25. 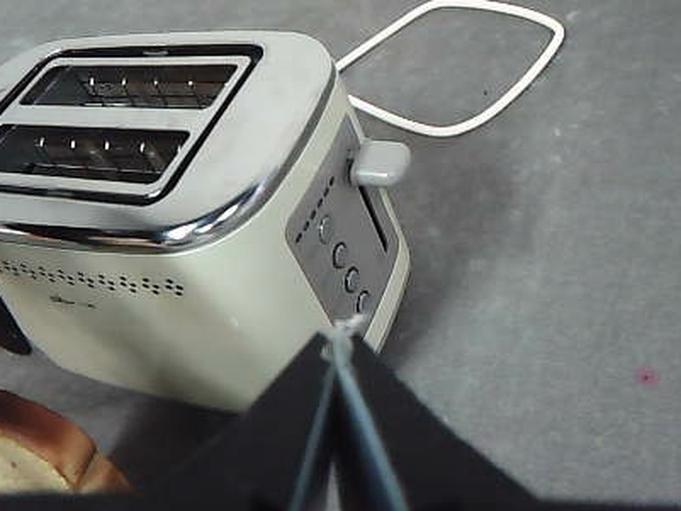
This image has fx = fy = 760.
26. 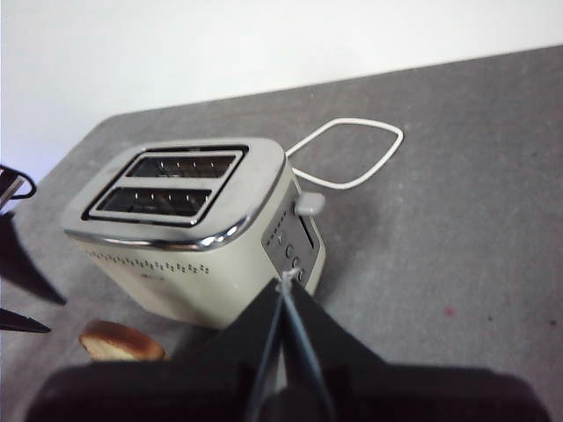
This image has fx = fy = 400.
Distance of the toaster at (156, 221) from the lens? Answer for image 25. The camera depth at the toaster at (156, 221) is 332mm.
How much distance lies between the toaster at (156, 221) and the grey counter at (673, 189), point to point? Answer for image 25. distance from the toaster at (156, 221) to the grey counter at (673, 189) is roughly 326mm
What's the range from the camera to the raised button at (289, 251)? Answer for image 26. In camera coordinates, the raised button at (289, 251) has a depth of 396mm.
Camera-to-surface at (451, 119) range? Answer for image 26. The surface at (451, 119) is at a depth of 618mm.
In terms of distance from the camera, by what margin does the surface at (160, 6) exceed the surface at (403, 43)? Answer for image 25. With the surface at (403, 43) set to zero depth, the surface at (160, 6) sits at 192mm.
